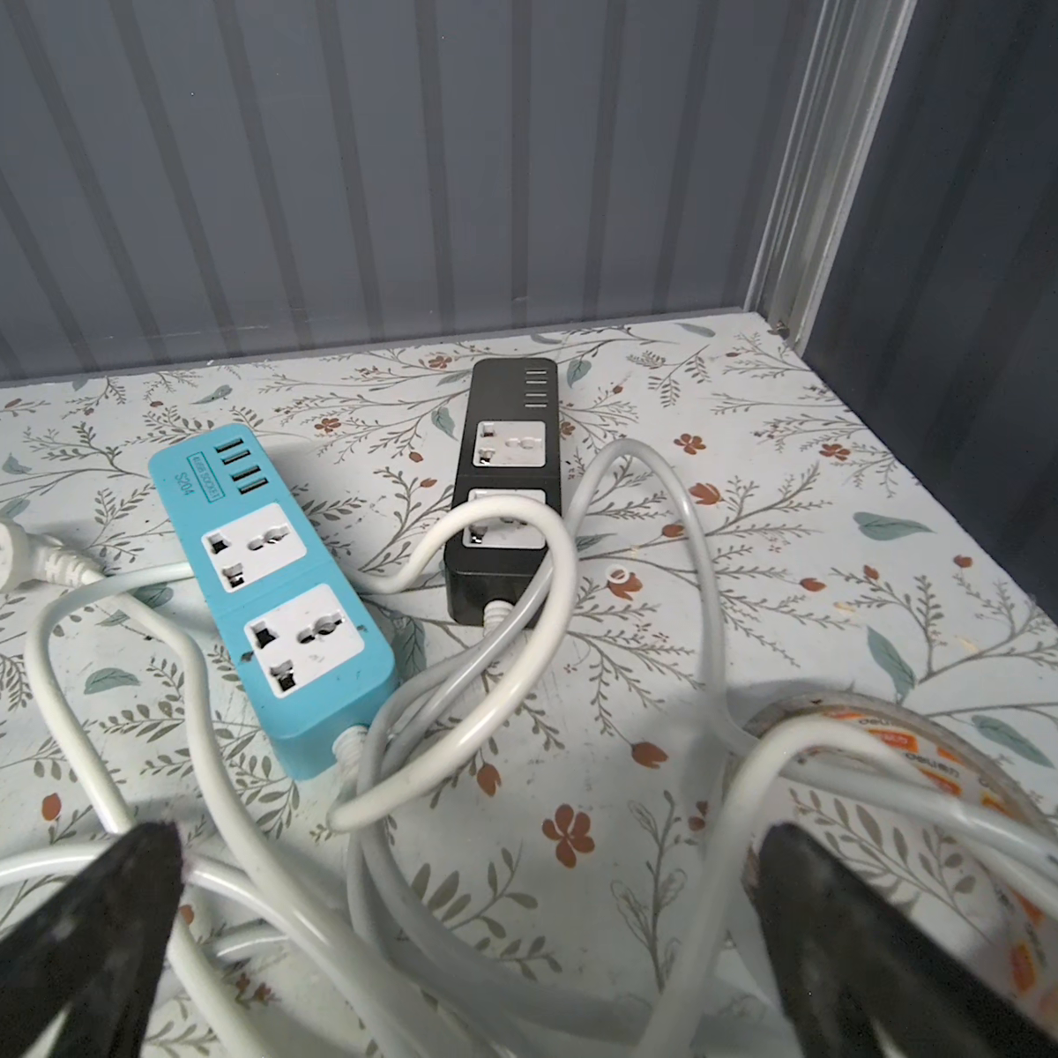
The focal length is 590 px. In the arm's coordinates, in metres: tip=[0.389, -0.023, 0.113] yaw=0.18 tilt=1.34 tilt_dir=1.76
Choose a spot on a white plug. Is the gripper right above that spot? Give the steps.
White plug: at (2, 556)
Spot straight below the gripper: (490, 1028)
Error right in the image ≈ -0.212 m
Error up in the image ≈ 0.147 m
Image right, in the arm's axes = (cos(yaw), sin(yaw)) = (cos(0.18), sin(0.18)) = (0.984, 0.179)
Image up, in the arm's axes = (-sin(yaw), cos(yaw)) = (-0.179, 0.984)
Move = error right × image right + error up × image up = -0.212 × (0.984, 0.179) + 0.147 × (-0.179, 0.984) = (-0.235, 0.107) m
New position = tip + move = (0.389, -0.023) + (-0.235, 0.107) = (0.154, 0.084) m
Length of the move = √((-0.235)² + 0.107²) = 0.258 m
Lined up (within 0.02 m)? 0.258 ≥ 0.02, so no
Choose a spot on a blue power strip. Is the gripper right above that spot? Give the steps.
Blue power strip: at (301, 637)
Spot straight below the gripper: (490, 1028)
Error right in the image ≈ -0.066 m
Error up in the image ≈ 0.098 m
Image right, in the arm's axes = (cos(yaw), sin(yaw)) = (cos(0.18), sin(0.18)) = (0.984, 0.179)
Image up, in the arm's axes = (-sin(yaw), cos(yaw)) = (-0.179, 0.984)
Move = error right × image right + error up × image up = -0.066 × (0.984, 0.179) + 0.098 × (-0.179, 0.984) = (-0.082, 0.085) m
New position = tip + move = (0.389, -0.023) + (-0.082, 0.085) = (0.307, 0.062) m
Length of the move = √((-0.082)² + 0.085²) = 0.118 m
Lined up (within 0.02 m)? 0.118 ≥ 0.02, so no
